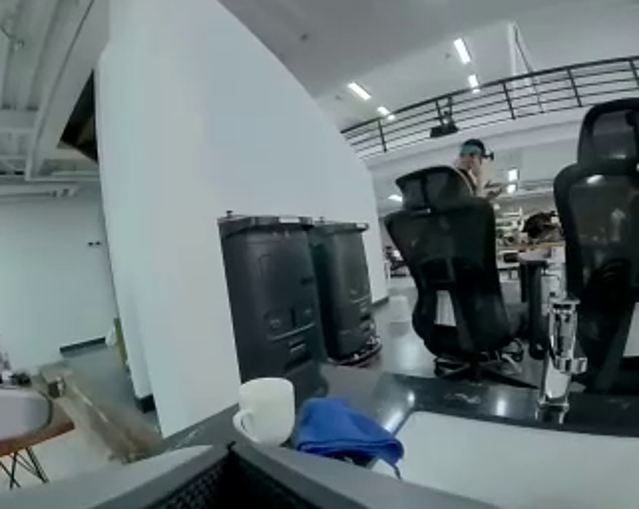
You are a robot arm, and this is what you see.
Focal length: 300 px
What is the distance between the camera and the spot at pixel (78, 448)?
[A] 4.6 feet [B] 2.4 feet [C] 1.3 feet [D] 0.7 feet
[A] 4.6 feet

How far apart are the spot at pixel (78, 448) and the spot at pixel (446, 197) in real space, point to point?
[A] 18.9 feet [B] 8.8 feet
[B] 8.8 feet

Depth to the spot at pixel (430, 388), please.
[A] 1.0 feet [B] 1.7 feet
[B] 1.7 feet

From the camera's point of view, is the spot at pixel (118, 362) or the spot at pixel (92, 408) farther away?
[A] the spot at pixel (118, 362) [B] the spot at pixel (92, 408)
[A] the spot at pixel (118, 362)

